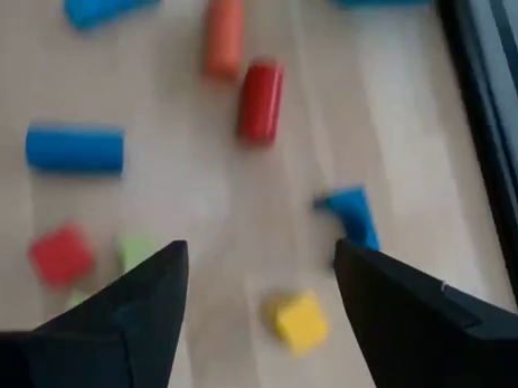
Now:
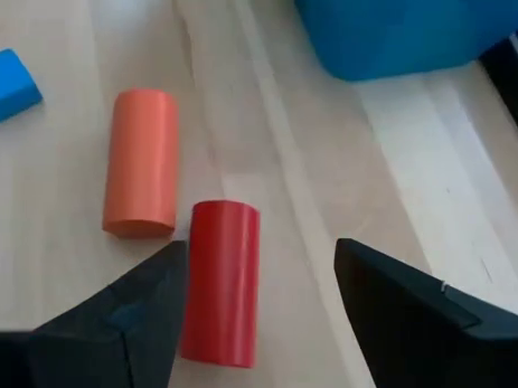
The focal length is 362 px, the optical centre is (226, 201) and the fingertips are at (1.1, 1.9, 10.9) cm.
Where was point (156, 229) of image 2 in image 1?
[228, 72]
